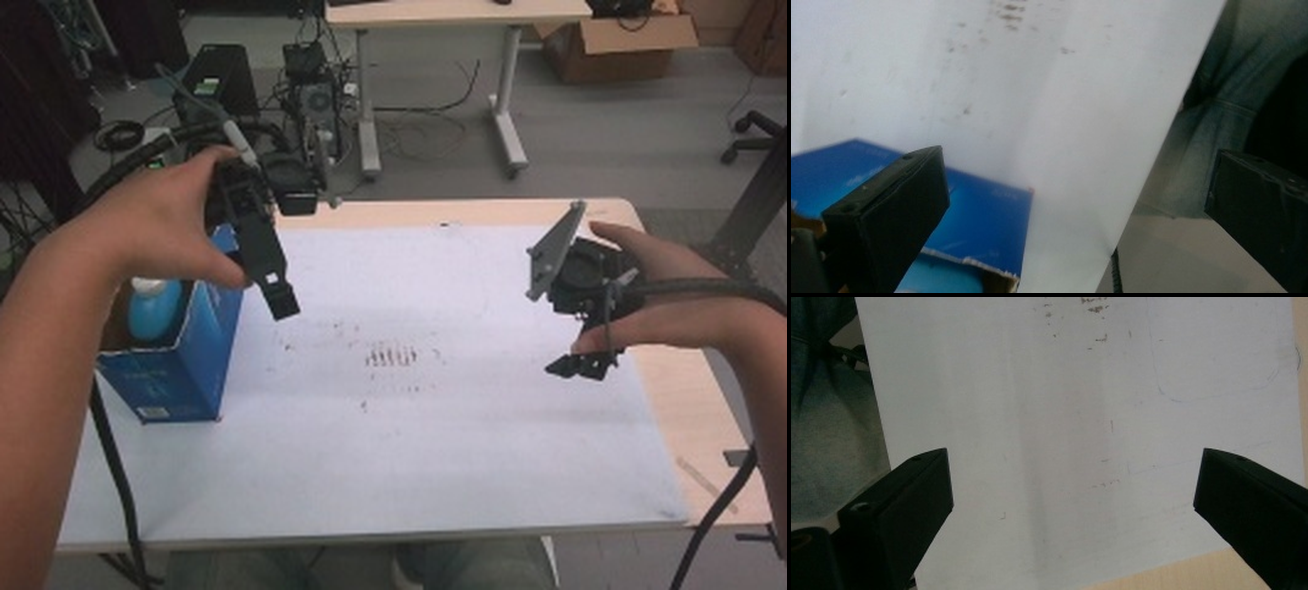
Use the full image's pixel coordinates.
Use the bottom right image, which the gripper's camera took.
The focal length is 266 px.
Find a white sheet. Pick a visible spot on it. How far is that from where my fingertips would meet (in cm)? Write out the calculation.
Where the fingertips would meet: at (1069, 458), depth ≈ 11.2 cm
White sheet: at (1066, 419), depth ≈ 29.3 cm
Forward = object depth − fingertip depth = 29.3 − 11.2 = 18.1 cm
Right of the fingertips ≈ 1.0 cm
Down from the fingertips ≈ -3.2 cm
Distance = √(forward² + right² + down²) = √(18.1² + 1.0² + (-3.2)²) = 18.4 cm
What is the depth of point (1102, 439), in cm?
30.1
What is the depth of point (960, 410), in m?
0.273
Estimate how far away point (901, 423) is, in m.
0.264
